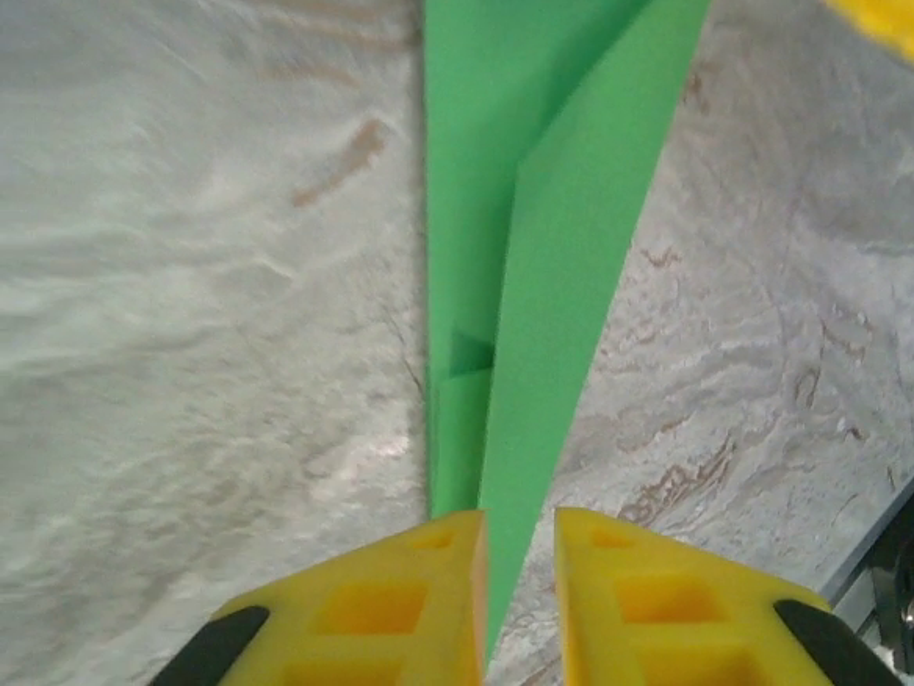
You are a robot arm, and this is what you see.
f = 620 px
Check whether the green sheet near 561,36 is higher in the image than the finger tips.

Yes.

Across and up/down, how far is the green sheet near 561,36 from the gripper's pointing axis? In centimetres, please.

1.0 cm right / 6.8 cm up.

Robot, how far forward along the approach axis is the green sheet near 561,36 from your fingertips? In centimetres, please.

Approximately 8.1 cm.

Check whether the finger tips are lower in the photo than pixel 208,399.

Yes.

